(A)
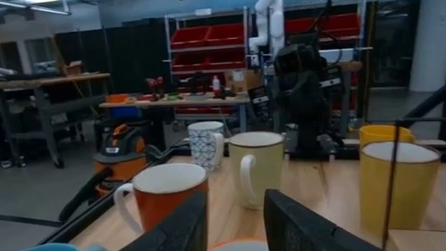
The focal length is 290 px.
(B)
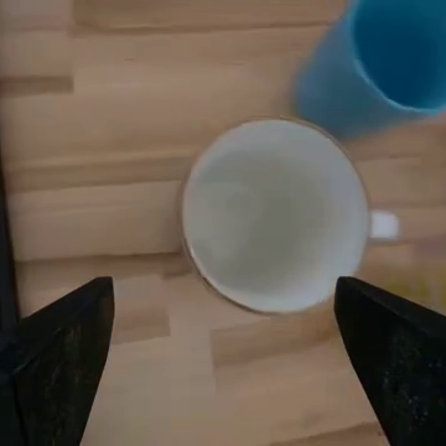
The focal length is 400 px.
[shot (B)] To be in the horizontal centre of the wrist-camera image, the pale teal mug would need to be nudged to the left.
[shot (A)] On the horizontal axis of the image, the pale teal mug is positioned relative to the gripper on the left.
